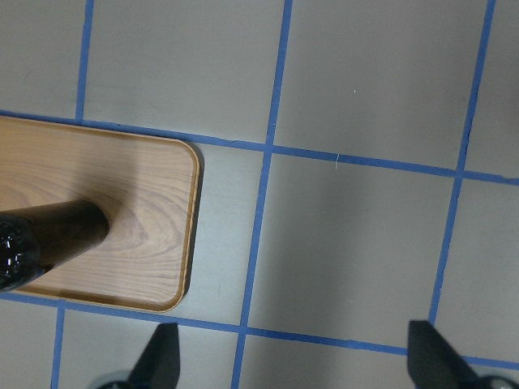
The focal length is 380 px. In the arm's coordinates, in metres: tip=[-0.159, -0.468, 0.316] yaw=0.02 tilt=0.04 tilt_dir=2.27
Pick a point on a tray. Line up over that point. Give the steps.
Tray: at (141, 178)
Going straight down, the gripper lands at: (277, 221)
Offset right in the picture ≈ -0.172 m
Offset up in the picture ≈ 0.056 m
Picture right, in the arm's axes = (cos(yaw), sin(yaw)) = (cos(0.02), sin(0.02)) = (1.000, 0.020)
Picture up, in the arm's axes = (-sin(yaw), cos(yaw)) = (-0.020, 1.000)
Move = offset right × picture right + offset up × picture up = -0.172 × (1.000, 0.020) + 0.056 × (-0.020, 1.000) = (-0.173, 0.053) m
New position = tip + move = (-0.159, -0.468) + (-0.173, 0.053) = (-0.332, -0.415) m
Length of the move = √((-0.173)² + 0.053²) = 0.181 m
Already lined up (within 0.02 m)? 0.181 ≥ 0.02, so no
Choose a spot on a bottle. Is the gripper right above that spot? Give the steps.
Bottle: at (42, 237)
Going straight down, the gripper lands at: (277, 221)
Offset right in the picture ≈ -0.222 m
Offset up in the picture ≈ 0.006 m (as if seen from straight overhead; perspective puts the point's pixel below the landing spot)
Picture right, in the arm's axes = (cos(yaw), sin(yaw)) = (cos(0.02), sin(0.02)) = (1.000, 0.020)
Picture up, in the arm's axes = (-sin(yaw), cos(yaw)) = (-0.020, 1.000)
Move = offset right × picture right + offset up × picture up = -0.222 × (1.000, 0.020) + 0.006 × (-0.020, 1.000) = (-0.222, 0.002) m
New position = tip + move = (-0.159, -0.468) + (-0.222, 0.002) = (-0.381, -0.466) m
Length of the move = √((-0.222)² + 0.002²) = 0.222 m
Lined up (within 0.02 m)? 0.222 ≥ 0.02, so no
